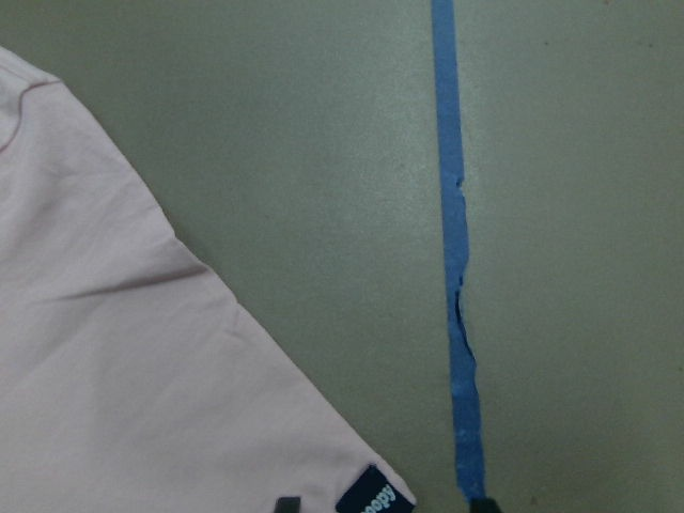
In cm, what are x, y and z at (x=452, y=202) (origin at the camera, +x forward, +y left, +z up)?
(19.6, -4.3, 2.1)

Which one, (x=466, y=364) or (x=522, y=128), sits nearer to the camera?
(x=466, y=364)

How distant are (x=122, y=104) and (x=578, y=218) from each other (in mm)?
192

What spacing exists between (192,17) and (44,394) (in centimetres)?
16.6

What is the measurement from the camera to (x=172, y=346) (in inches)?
7.11

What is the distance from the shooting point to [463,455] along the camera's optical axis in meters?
0.171

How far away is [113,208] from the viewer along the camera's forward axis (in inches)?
7.66

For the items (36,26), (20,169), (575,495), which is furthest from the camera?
(36,26)

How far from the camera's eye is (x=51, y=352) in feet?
0.589

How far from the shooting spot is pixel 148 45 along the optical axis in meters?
0.215

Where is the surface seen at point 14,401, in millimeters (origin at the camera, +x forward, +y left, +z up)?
(175, 117, -52)

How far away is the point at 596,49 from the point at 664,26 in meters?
0.035

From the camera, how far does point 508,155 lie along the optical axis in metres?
0.202

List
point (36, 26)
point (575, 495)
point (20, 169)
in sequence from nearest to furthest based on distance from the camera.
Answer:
1. point (575, 495)
2. point (20, 169)
3. point (36, 26)

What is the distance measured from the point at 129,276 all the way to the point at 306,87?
0.345 feet

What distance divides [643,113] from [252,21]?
173 millimetres

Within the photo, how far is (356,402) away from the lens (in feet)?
0.577

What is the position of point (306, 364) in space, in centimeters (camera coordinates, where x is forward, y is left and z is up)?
(17.9, 1.3, -4.0)

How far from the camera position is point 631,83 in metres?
0.211

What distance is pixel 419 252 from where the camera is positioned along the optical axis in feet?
0.625

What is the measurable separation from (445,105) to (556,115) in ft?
0.153

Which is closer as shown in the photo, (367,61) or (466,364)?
(466,364)
